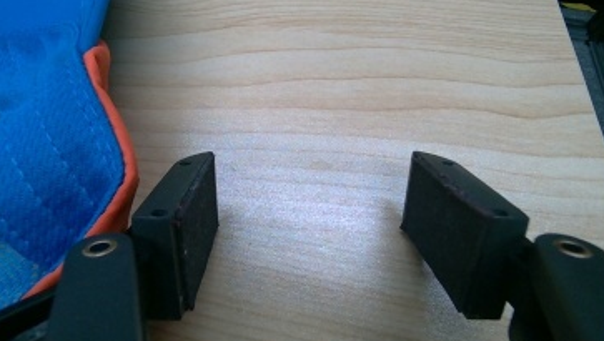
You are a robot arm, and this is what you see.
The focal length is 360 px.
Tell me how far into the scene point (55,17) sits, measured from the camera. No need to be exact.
About 12 cm.
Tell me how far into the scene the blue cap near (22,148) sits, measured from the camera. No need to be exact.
About 8 cm.
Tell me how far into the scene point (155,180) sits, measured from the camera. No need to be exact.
About 11 cm.
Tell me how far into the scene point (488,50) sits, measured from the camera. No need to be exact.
About 15 cm.
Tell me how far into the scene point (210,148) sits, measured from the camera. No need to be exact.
About 12 cm.
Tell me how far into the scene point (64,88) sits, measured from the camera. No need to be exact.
About 9 cm.
